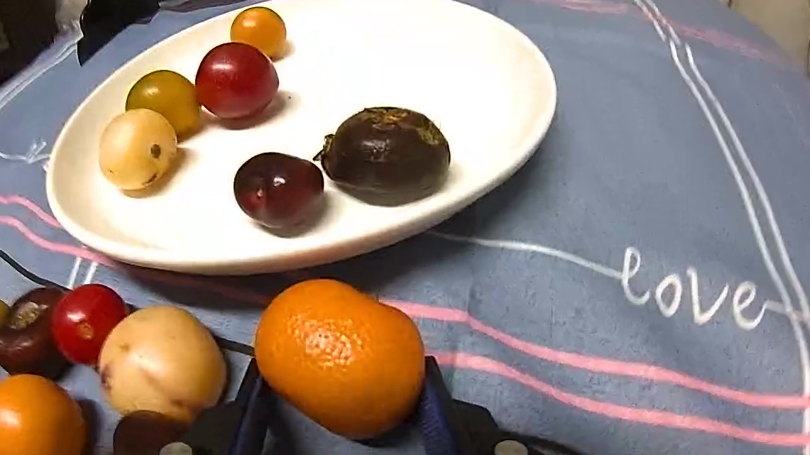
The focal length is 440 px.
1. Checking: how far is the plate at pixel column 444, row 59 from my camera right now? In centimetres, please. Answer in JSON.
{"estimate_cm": 22.2}
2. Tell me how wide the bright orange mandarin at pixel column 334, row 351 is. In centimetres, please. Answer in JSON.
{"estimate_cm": 4.4}
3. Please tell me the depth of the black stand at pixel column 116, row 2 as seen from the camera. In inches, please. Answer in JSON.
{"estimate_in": 15.4}
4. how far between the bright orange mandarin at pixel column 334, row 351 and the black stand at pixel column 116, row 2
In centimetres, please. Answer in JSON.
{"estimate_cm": 50.6}
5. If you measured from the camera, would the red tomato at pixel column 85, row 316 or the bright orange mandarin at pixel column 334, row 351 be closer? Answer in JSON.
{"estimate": "bright orange mandarin"}
